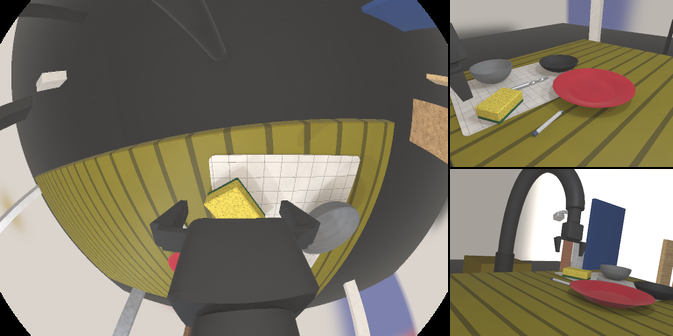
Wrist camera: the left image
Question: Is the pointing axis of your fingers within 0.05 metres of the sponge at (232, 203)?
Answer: Yes.

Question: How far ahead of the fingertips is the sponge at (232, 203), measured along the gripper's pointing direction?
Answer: 5.0 centimetres.

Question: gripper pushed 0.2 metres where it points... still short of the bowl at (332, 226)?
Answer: No.

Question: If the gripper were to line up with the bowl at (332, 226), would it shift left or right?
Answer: Right.

